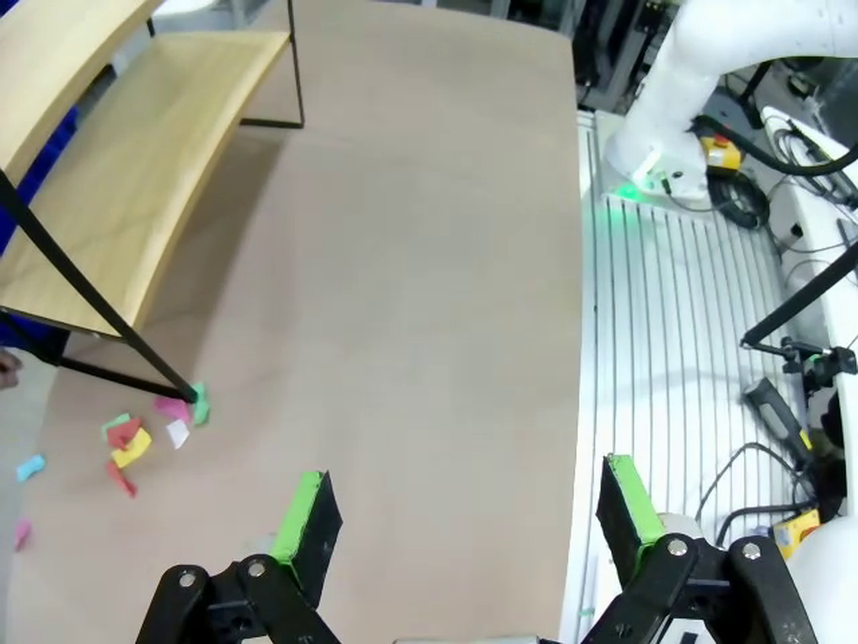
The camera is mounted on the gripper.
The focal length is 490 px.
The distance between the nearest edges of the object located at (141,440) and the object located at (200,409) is 0.050 m.
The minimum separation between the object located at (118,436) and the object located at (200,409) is 0.059 m.
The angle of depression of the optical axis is 64 degrees.
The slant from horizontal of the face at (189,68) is 1 degree.
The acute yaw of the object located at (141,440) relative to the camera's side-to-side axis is 44 degrees.
